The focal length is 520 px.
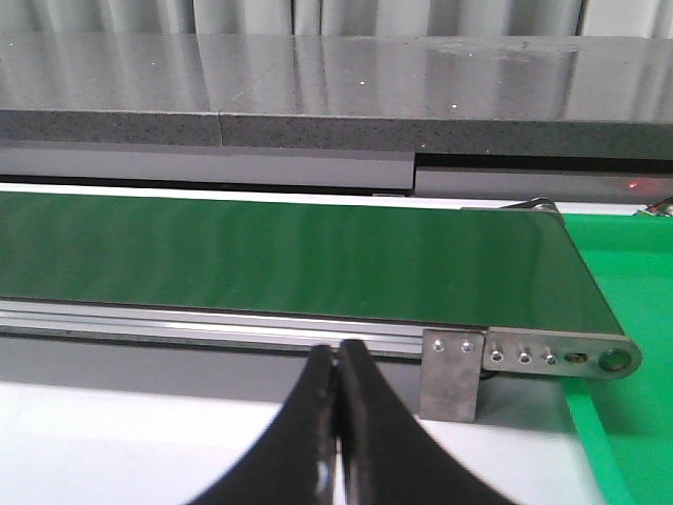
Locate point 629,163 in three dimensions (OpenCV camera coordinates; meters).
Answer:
(0.324, -0.084, 0.571)

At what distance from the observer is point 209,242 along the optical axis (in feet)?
1.23

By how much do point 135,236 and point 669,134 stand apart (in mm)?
514

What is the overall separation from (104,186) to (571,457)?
1.913 feet

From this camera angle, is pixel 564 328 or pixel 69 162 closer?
pixel 564 328

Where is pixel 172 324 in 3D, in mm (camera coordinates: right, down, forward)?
(-96, 51, 312)

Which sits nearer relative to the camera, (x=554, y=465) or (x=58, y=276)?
(x=554, y=465)

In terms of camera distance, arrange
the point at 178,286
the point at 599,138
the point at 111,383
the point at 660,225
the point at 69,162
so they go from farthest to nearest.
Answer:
the point at 69,162, the point at 599,138, the point at 660,225, the point at 111,383, the point at 178,286

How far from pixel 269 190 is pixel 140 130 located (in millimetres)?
161

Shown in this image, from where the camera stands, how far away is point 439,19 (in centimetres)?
109.3

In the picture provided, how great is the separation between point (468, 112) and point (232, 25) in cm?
76.8

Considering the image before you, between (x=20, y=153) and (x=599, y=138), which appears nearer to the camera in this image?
(x=599, y=138)

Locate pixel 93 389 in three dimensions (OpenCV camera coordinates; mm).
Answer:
(-160, 99, 347)

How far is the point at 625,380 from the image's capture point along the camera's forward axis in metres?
0.34

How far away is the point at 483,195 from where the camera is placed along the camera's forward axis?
0.60 m

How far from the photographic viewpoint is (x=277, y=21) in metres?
1.12

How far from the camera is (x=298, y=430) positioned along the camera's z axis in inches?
3.08

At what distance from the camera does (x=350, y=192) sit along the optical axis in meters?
0.62

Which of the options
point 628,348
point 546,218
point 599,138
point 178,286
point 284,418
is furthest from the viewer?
point 599,138

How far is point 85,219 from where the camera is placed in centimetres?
40.9

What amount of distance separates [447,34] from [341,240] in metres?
0.90

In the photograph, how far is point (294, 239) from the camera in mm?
377

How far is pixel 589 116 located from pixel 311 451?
1.870 ft
